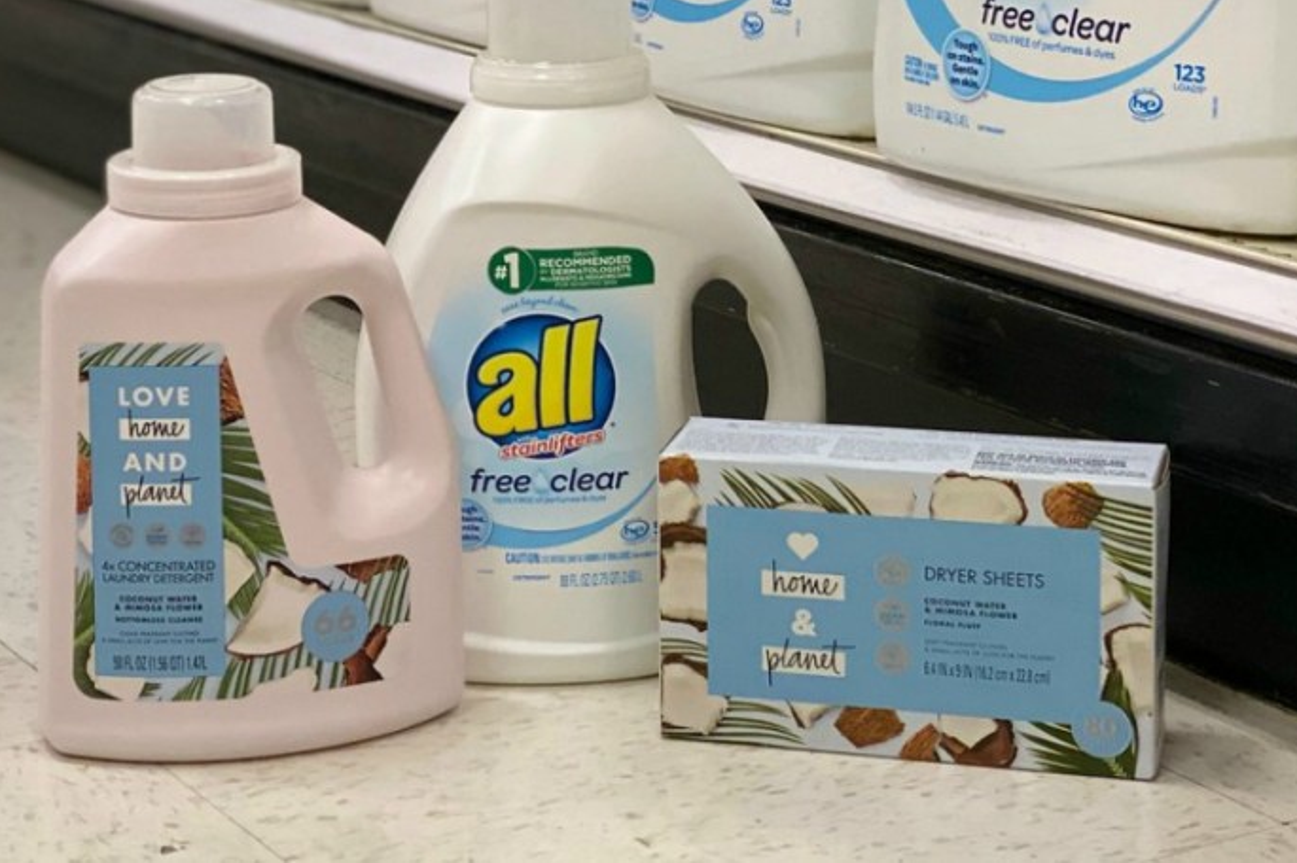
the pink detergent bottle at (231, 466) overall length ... 0.24 meters
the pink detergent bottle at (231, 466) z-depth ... 1.41 meters
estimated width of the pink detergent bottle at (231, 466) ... 0.15 meters
